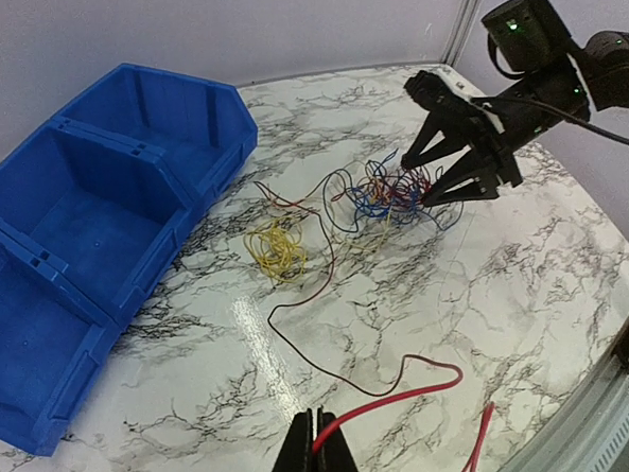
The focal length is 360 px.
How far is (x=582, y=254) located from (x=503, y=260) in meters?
0.19

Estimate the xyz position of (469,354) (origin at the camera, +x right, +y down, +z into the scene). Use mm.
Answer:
(177, 135, 367)

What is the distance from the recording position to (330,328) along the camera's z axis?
370mm

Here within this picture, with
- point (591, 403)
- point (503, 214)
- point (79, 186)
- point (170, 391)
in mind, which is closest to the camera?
point (170, 391)

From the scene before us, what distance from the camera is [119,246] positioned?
39.1 cm

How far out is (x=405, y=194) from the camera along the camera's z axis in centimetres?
49.7

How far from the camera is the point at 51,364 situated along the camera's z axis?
293 mm

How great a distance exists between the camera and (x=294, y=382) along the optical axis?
0.33m

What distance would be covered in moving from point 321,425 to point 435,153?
344 mm

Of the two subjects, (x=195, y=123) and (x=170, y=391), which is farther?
(x=195, y=123)

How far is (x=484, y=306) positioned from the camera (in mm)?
407

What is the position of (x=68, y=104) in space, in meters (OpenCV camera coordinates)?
(-0.327, -0.176, 0.377)

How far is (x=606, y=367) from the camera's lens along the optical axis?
14.54 inches

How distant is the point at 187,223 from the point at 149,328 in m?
0.12

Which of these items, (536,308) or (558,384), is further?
(536,308)

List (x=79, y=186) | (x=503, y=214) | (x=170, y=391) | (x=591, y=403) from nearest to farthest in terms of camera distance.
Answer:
(x=170, y=391)
(x=591, y=403)
(x=79, y=186)
(x=503, y=214)

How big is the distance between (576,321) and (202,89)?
60.9 cm

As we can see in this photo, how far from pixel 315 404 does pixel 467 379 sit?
0.560 feet

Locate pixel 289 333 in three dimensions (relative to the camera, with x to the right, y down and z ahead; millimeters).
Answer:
(-26, 101, 362)

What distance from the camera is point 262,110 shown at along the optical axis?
58.0 centimetres

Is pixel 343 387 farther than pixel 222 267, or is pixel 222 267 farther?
pixel 222 267

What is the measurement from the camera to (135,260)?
384mm

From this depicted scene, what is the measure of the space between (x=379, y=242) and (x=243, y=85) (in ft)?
1.33
